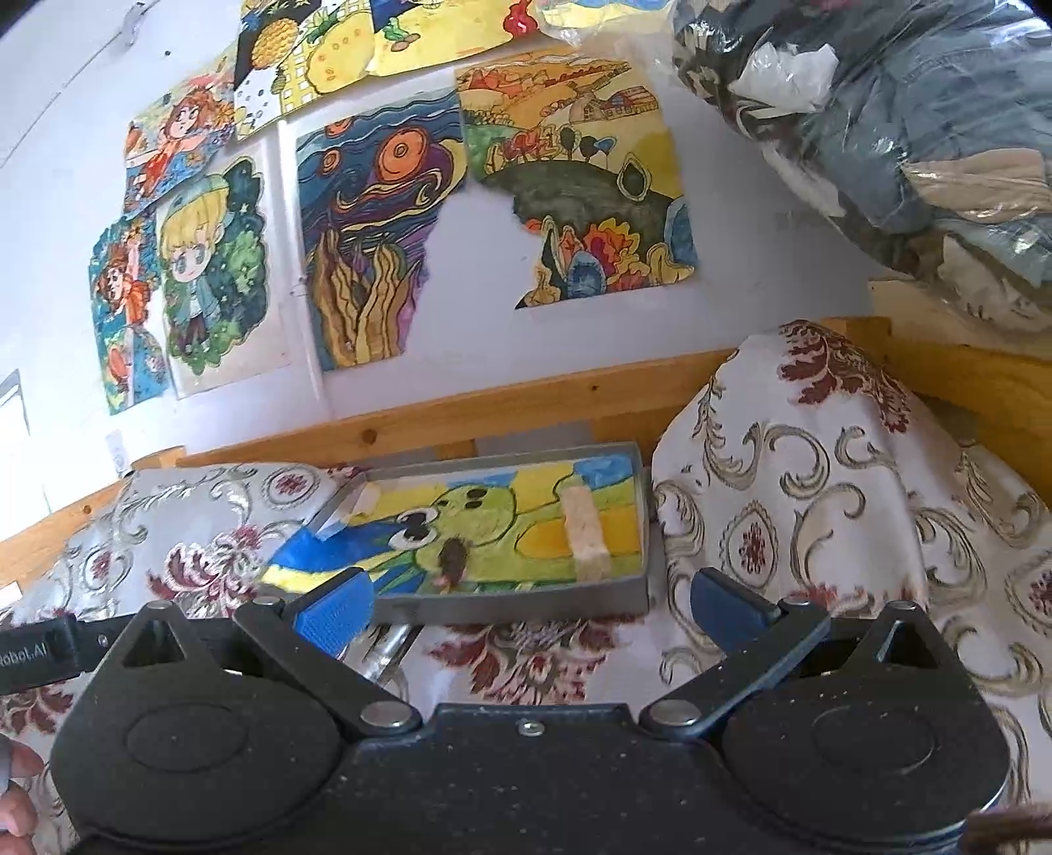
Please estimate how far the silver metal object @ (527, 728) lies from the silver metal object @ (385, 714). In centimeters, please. 1.8 cm.
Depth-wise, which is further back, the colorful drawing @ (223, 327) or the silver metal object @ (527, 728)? The colorful drawing.
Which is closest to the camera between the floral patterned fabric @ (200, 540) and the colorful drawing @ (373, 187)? The floral patterned fabric.
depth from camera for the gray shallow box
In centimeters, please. 32.5 cm.
